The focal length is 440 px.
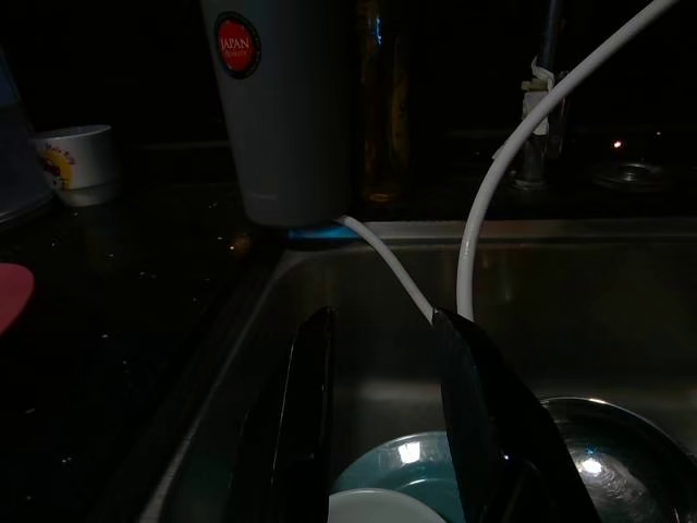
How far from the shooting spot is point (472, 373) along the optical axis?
8.2 centimetres

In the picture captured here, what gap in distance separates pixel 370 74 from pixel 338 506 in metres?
0.375

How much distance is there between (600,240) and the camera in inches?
16.82

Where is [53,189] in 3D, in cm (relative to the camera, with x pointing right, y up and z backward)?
(-35.2, 7.4, -52.1)

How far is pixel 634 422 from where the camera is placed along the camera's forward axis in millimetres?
363

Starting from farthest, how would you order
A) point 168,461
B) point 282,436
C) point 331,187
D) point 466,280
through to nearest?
point 331,187
point 466,280
point 168,461
point 282,436

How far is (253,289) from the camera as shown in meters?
0.376

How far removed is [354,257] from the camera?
17.77 inches

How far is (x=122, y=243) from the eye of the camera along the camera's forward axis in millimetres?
419

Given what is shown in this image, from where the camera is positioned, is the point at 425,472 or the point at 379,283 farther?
the point at 379,283

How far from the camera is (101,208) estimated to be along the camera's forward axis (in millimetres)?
517

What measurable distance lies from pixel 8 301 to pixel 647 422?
461mm

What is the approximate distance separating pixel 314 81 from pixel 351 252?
0.167m

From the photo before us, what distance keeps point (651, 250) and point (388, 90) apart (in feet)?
0.970

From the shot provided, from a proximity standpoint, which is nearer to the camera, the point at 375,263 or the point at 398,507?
the point at 398,507

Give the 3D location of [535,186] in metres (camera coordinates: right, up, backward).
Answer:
(0.197, 0.069, -0.468)

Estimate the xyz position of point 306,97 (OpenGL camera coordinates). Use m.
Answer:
(-0.038, 0.134, -0.382)

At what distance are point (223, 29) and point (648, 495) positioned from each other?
0.489 metres

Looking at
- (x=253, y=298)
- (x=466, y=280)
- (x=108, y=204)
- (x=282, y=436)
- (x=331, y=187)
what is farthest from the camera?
(x=108, y=204)

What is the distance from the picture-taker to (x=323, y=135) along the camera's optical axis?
15.93 inches

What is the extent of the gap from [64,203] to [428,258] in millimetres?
437

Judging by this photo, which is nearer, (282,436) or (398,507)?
(282,436)

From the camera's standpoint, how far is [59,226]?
47.4 cm
